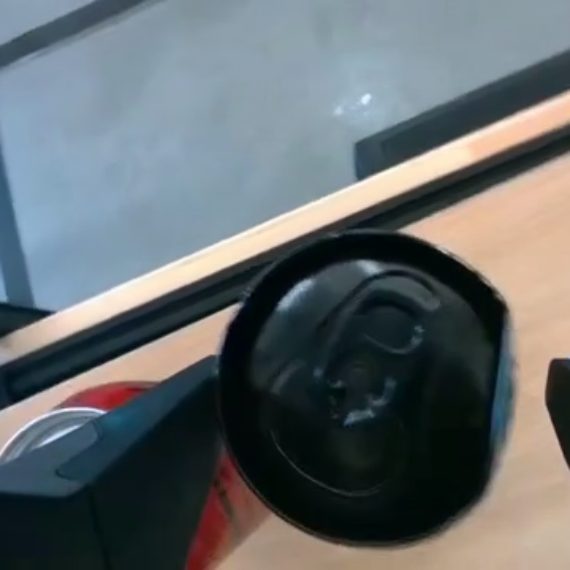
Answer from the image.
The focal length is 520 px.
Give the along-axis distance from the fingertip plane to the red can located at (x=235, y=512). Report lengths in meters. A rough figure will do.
0.02 meters from the fingertips.
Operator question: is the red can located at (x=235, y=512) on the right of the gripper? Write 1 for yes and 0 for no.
0
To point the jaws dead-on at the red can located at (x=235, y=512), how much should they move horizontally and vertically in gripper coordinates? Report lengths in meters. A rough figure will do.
Move 0.04 meters to the left and 0.05 meters down.
